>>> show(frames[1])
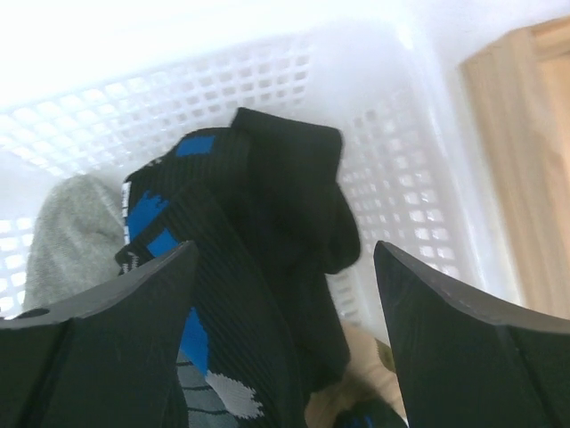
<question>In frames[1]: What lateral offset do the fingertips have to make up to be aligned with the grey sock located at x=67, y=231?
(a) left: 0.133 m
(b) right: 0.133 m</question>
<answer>a</answer>
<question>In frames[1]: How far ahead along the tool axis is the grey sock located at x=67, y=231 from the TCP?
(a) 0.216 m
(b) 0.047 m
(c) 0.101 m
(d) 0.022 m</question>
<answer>b</answer>
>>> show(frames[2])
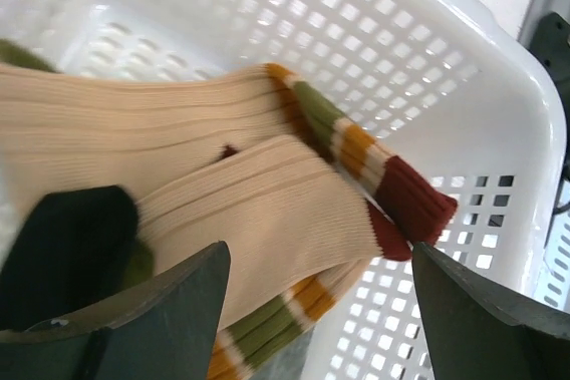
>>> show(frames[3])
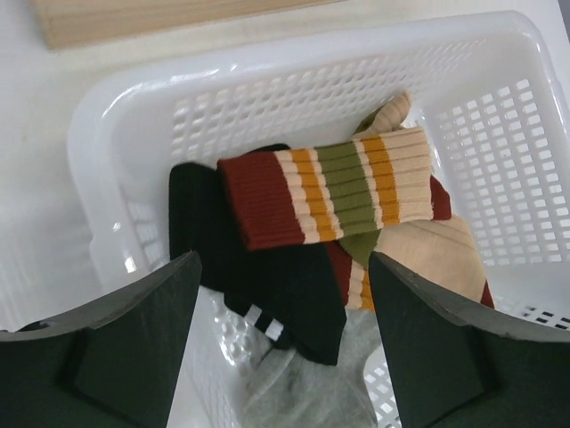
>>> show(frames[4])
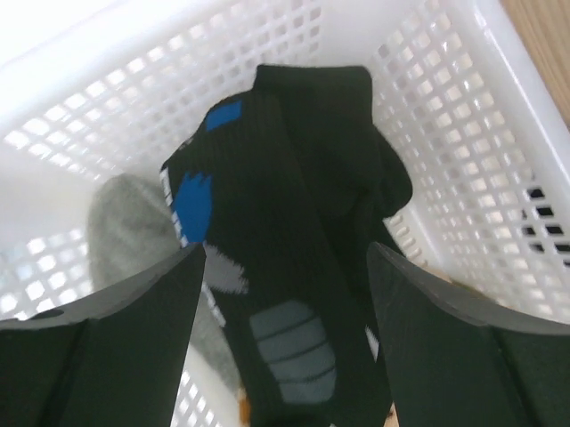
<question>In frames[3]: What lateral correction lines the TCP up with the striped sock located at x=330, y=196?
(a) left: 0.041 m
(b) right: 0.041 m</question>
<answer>b</answer>
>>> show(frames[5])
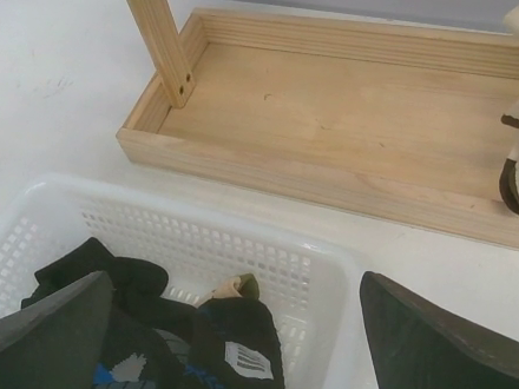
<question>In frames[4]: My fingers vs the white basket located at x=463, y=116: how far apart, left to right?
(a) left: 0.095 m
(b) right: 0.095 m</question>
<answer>b</answer>
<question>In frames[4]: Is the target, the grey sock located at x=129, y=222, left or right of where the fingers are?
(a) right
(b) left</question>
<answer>b</answer>
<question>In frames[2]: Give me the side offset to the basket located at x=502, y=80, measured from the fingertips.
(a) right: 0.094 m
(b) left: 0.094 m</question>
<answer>a</answer>
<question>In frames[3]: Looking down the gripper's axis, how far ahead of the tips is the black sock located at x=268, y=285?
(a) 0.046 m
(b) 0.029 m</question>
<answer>b</answer>
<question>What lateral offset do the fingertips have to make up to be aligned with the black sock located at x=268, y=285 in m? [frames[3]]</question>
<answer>Left: 0.002 m.</answer>
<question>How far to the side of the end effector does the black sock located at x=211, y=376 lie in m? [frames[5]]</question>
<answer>Left: 0.015 m.</answer>
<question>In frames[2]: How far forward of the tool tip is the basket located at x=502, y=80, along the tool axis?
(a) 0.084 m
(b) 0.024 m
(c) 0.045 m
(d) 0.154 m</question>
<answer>a</answer>
